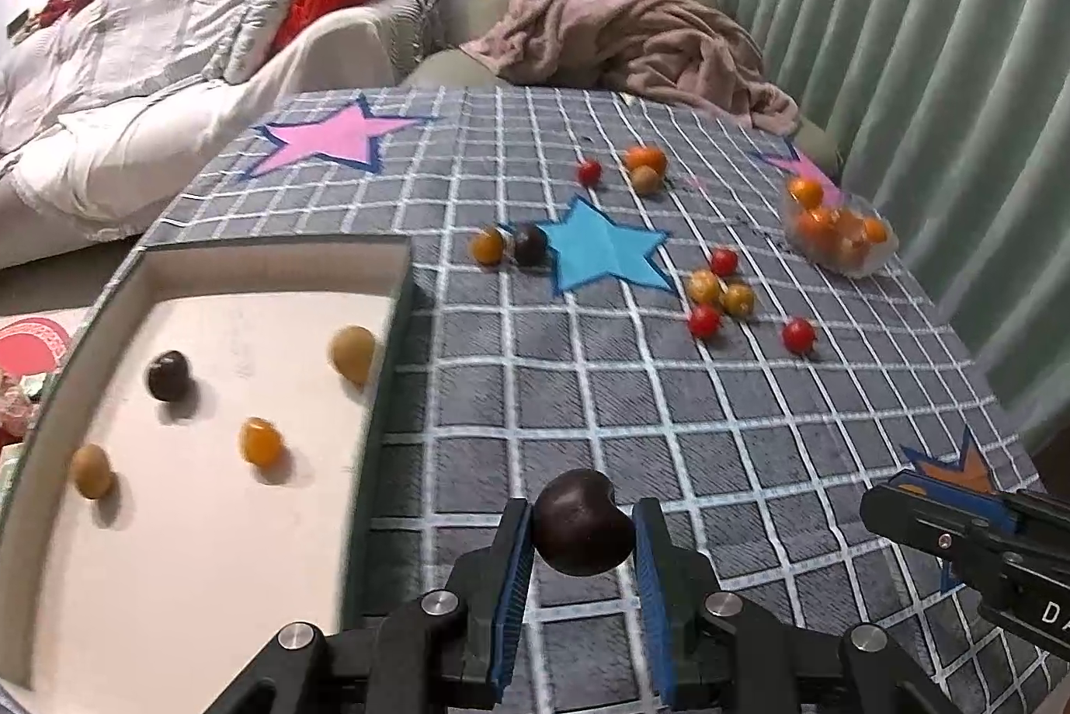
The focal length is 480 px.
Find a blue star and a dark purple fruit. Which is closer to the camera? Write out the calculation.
Blue star: pixel (588, 245), depth ≈ 33.2 cm
Dark purple fruit: pixel (580, 533), depth ≈ 11.0 cm
Comparison: 11.0 < 33.2
Answer: dark purple fruit
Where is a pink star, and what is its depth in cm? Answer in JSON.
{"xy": [343, 137], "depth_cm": 40.6}
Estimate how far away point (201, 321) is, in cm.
22.3
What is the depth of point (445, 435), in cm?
21.4
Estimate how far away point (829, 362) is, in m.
0.304
